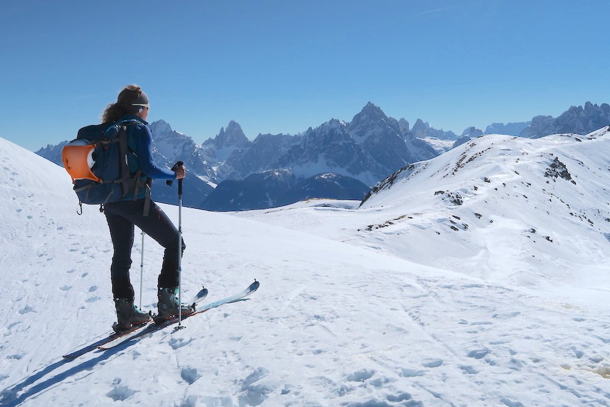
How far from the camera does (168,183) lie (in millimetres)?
6555

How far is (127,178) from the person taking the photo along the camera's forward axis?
5613 mm

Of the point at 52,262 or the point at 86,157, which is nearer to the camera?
the point at 86,157

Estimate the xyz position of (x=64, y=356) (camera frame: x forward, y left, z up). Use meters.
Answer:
(5.87, 3.50, -2.22)

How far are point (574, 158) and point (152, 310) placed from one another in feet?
255

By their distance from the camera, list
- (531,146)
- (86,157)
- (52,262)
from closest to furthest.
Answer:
(86,157), (52,262), (531,146)

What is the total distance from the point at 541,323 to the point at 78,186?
6.60 metres

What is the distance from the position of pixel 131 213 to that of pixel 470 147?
82.6m

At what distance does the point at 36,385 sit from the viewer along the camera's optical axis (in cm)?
522

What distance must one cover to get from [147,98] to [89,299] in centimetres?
457

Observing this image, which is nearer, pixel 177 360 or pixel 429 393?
pixel 429 393

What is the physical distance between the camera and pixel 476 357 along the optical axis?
4.75 m

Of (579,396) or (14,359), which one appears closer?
(579,396)

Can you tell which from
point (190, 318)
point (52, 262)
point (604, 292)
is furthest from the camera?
point (604, 292)

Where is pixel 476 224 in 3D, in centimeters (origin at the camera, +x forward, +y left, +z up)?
(3278, -1399, -169)

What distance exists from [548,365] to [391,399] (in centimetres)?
182

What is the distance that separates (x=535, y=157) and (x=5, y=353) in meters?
68.7

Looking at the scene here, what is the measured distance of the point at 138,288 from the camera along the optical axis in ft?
28.9

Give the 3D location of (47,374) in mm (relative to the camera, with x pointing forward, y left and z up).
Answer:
(5492, 3518, -2331)

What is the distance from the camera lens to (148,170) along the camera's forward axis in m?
5.67

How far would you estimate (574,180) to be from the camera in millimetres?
56312

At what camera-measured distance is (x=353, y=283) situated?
867 centimetres

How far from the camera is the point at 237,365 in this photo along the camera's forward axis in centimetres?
510
